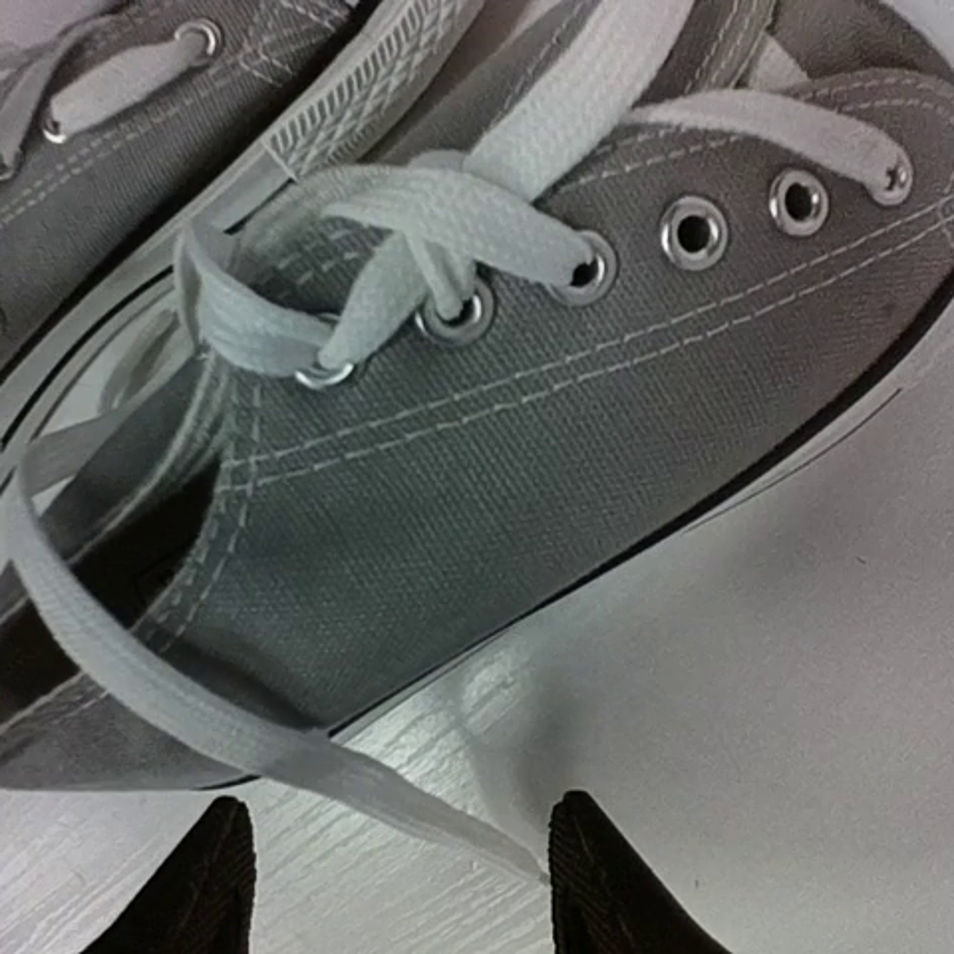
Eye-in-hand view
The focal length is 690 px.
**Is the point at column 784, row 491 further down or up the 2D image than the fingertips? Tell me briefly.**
The point at column 784, row 491 is further up in the 2D image.

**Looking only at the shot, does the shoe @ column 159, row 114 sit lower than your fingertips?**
No.

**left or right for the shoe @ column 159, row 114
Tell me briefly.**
Left, that's it.

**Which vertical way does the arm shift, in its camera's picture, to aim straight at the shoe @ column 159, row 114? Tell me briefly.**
The answer is up.

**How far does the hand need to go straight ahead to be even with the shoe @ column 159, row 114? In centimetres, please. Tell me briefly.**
The shoe @ column 159, row 114: 7.0 centimeters.

